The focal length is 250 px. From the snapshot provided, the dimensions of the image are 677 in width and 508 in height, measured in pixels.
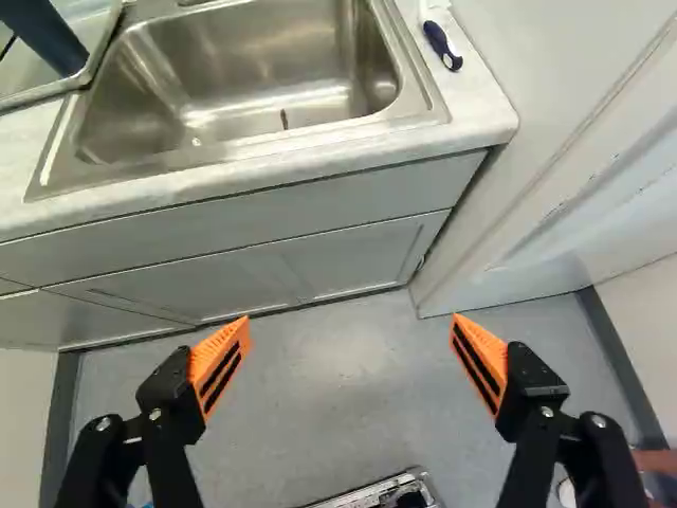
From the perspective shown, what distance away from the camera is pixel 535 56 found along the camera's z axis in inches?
11.87

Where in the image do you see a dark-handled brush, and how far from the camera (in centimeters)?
[443, 44], 38.8 centimeters

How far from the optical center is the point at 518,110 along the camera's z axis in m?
0.35

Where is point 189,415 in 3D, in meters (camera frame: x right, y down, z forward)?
(-0.072, 0.069, 0.115)

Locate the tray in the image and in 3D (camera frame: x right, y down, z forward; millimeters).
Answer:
(80, 77), at (-471, -331, 426)

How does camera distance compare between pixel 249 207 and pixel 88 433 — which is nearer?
pixel 88 433

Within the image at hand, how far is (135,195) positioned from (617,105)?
56.4 cm

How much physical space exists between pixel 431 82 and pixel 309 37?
0.40 m

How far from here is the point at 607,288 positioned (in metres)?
1.01

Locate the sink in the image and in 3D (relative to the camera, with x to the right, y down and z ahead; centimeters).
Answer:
(259, 58), at (-21.6, -50.8, 61.8)

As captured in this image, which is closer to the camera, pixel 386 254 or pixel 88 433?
pixel 88 433

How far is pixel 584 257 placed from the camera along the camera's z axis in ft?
1.95

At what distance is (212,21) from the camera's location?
540 millimetres

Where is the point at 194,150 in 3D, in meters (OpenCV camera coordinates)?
(-0.221, -0.164, 0.364)

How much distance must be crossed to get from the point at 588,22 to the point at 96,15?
925mm

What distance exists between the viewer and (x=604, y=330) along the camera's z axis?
104.8 centimetres

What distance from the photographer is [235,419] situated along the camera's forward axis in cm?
100.8

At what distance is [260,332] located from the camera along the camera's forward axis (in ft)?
3.69

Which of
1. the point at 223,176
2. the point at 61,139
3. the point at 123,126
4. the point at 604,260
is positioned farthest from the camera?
the point at 604,260

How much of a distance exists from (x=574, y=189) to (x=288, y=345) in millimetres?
1060
